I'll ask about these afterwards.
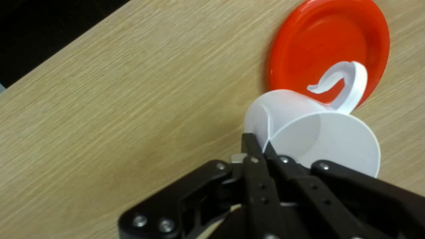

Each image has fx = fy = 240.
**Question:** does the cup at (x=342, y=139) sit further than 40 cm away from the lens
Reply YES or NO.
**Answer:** NO

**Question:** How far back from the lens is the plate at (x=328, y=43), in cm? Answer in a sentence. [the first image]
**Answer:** The z-distance from the camera to the plate at (x=328, y=43) is 26.1 cm.

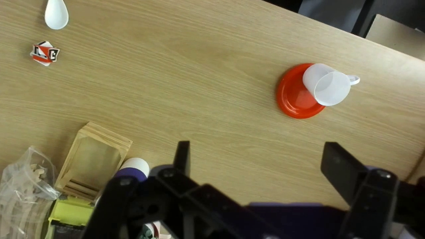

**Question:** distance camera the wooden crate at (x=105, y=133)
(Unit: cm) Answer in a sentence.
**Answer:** Looking through the camera, the wooden crate at (x=105, y=133) is about 57.1 cm away.

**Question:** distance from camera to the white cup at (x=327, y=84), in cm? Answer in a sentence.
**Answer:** The camera is separated from the white cup at (x=327, y=84) by 51.2 cm.

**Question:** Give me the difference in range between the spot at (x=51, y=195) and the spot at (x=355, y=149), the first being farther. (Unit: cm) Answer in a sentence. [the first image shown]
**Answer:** The spot at (x=51, y=195) is farther from the camera than the spot at (x=355, y=149) by 9.8 cm.

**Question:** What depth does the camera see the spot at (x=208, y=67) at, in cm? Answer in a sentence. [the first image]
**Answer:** The spot at (x=208, y=67) has a depth from the camera of 25.3 cm.

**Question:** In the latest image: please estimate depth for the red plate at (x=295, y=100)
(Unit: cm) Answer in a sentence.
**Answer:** The red plate at (x=295, y=100) has a depth from the camera of 59.6 cm.

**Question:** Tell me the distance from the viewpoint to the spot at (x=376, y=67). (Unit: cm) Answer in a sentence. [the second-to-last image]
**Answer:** The z-distance from the camera to the spot at (x=376, y=67) is 27.3 cm.

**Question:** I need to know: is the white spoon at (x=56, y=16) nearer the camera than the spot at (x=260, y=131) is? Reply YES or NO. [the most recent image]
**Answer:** YES

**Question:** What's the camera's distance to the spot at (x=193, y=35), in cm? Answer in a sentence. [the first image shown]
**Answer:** In camera coordinates, the spot at (x=193, y=35) has a depth of 24.0 cm.

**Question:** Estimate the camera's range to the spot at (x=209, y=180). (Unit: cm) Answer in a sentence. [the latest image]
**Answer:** The scene depth at the spot at (x=209, y=180) is 65.9 cm.

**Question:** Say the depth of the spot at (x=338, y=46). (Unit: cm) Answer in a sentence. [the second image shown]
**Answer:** Measured from the camera, the spot at (x=338, y=46) is 57.7 cm away.

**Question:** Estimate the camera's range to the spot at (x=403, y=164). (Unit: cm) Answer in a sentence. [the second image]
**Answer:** The spot at (x=403, y=164) appears at a camera distance of 69.7 cm.

